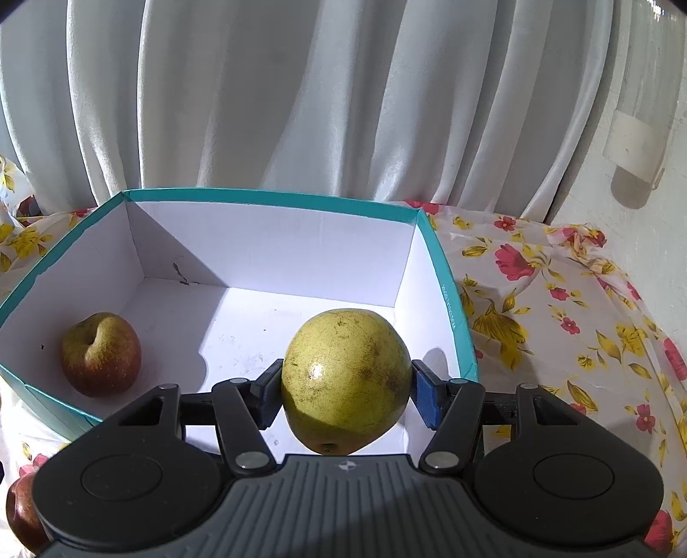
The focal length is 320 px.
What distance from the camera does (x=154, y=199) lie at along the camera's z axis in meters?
0.256

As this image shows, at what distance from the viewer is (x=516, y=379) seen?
0.254 m

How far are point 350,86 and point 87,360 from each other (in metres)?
0.418

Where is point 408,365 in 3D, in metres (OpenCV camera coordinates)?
(0.025, 0.033, 0.119)

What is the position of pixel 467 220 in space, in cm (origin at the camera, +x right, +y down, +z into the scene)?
(19.6, -9.4, 47.9)

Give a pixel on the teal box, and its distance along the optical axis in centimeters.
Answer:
(273,198), 25.5 centimeters

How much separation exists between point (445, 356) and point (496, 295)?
219 millimetres

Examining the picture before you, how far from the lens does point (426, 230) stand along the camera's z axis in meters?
0.234

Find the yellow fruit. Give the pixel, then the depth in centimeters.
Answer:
[345,380], 10.2 centimeters

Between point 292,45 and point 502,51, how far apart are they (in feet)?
0.959

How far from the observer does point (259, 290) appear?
31.3cm

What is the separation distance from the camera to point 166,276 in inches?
12.27

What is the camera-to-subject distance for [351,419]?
100 millimetres

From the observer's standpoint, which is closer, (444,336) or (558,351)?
(444,336)

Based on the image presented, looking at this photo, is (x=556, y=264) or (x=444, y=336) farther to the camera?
(x=556, y=264)

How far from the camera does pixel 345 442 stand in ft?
0.338

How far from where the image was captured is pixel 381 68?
366mm

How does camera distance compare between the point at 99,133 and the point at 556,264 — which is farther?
the point at 556,264

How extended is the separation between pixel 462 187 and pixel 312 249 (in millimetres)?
332
